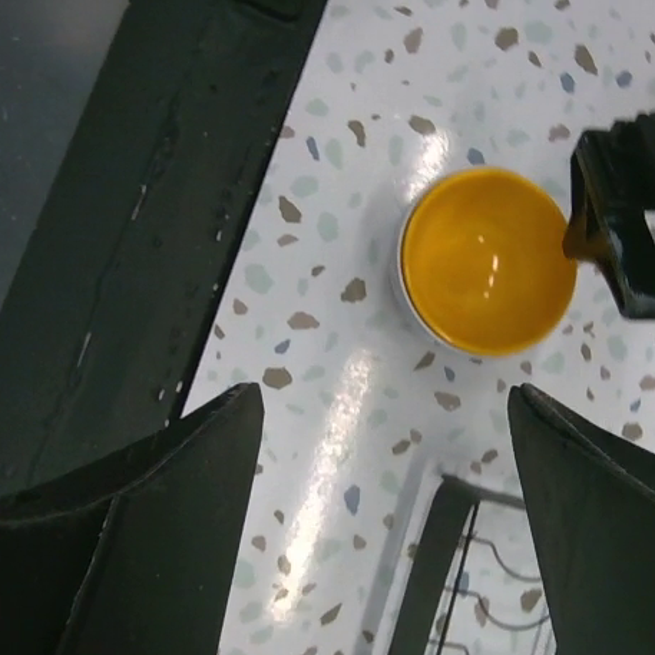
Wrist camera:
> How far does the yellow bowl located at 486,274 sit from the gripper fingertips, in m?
0.242
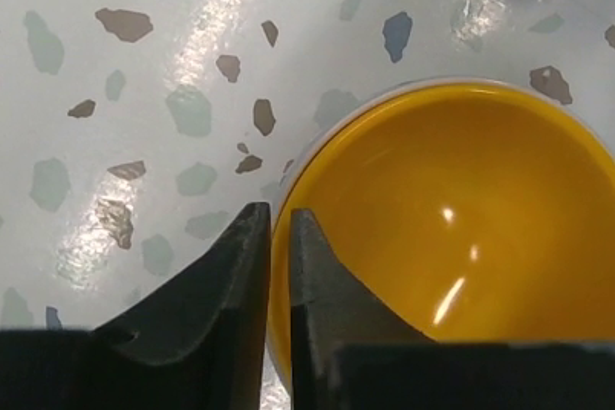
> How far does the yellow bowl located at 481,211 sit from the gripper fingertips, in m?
0.071
